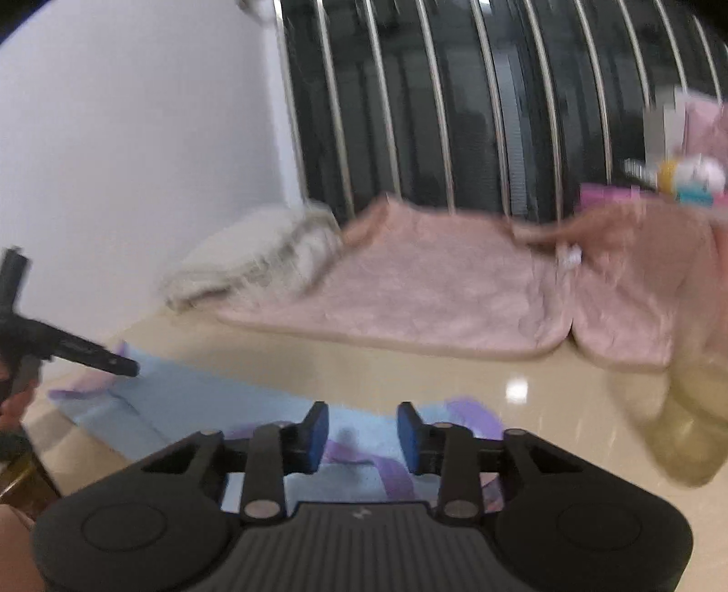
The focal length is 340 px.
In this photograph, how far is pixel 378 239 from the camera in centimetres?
78.2

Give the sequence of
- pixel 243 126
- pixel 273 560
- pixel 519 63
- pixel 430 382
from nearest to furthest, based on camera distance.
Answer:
pixel 273 560 < pixel 430 382 < pixel 519 63 < pixel 243 126

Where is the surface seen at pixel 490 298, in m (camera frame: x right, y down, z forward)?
(0.153, -0.039, 0.395)

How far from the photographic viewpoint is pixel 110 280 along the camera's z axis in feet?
1.675

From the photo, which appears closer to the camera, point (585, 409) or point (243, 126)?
point (585, 409)

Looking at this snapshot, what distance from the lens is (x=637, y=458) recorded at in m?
0.153

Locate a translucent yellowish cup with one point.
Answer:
(674, 419)

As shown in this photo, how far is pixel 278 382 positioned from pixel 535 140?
2.651 feet

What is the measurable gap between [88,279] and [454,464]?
0.669m

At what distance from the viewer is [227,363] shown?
1.118 feet

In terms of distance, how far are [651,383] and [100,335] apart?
79.9 cm

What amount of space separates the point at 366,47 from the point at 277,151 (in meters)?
0.429

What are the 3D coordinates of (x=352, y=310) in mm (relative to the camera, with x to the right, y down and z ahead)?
(-16, -23, 415)

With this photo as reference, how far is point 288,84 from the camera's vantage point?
769 millimetres

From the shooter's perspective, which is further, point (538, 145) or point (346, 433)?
point (538, 145)

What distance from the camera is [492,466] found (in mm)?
85

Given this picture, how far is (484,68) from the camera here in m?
0.608

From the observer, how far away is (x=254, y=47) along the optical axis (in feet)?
2.384
